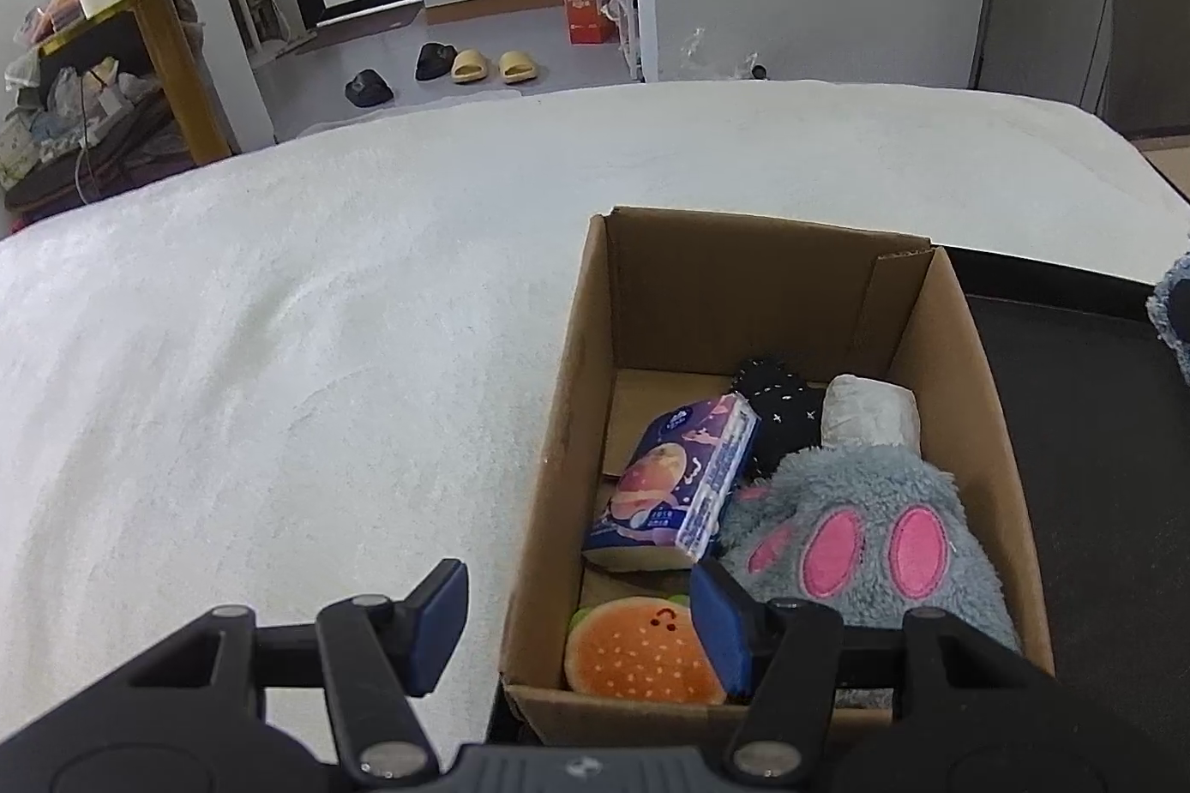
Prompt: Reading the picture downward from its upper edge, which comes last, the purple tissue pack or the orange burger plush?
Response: the orange burger plush

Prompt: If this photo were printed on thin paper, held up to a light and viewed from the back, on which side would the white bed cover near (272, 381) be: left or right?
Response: right

